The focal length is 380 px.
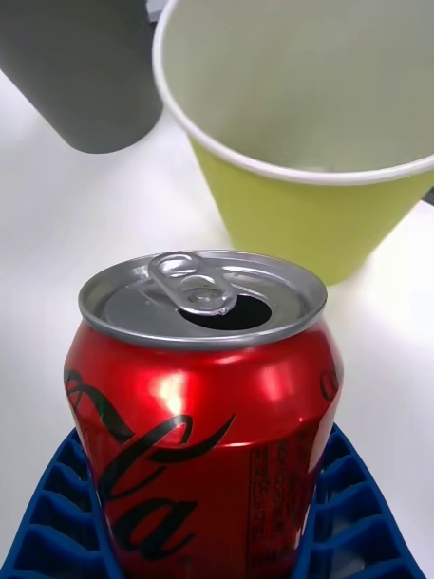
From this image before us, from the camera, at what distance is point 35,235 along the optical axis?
1.509ft

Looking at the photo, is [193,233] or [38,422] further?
[193,233]

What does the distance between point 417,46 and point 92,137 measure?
35.8 centimetres

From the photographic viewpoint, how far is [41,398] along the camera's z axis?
0.379 metres

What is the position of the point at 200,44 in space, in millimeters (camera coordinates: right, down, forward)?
(-12, -175, 265)

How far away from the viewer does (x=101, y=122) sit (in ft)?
1.456

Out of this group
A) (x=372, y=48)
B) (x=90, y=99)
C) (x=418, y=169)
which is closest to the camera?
(x=418, y=169)

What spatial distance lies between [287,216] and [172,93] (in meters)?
0.100

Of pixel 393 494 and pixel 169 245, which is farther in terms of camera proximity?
pixel 169 245

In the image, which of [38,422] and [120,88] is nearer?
[38,422]

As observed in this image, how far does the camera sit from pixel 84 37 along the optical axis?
1.131 ft

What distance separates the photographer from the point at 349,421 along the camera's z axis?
1.130 feet

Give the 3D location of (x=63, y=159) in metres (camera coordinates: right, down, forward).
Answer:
(-0.210, -0.177, 0.504)

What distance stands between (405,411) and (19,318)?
41.4cm

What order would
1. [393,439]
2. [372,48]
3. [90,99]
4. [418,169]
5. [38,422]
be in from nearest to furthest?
1. [418,169]
2. [372,48]
3. [393,439]
4. [38,422]
5. [90,99]

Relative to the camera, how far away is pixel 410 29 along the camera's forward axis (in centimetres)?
27.1

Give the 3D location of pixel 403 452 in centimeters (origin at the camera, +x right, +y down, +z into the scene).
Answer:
(16.6, 14.6, 33.2)

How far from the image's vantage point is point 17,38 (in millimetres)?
328

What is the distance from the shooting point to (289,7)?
0.283 metres

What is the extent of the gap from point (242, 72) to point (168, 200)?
0.590ft

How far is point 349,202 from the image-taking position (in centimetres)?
19.6

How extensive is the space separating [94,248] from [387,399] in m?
0.355

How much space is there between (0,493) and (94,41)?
1.463ft
